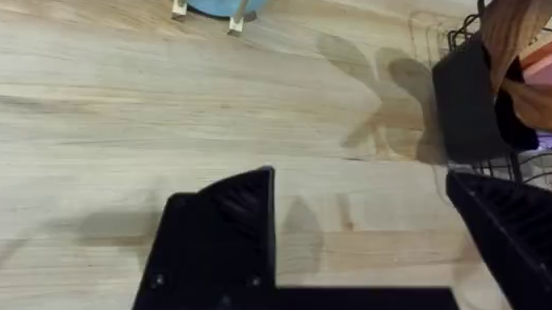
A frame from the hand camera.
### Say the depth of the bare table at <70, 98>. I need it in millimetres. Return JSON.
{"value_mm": 396}

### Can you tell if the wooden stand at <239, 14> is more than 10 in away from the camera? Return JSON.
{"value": true}

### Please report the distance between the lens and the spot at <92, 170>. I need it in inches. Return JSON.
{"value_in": 15.2}

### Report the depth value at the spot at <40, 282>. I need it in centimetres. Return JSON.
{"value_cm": 35.0}

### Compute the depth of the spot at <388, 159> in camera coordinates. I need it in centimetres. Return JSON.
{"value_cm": 51.5}

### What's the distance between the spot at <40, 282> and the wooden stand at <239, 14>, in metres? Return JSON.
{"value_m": 0.346}

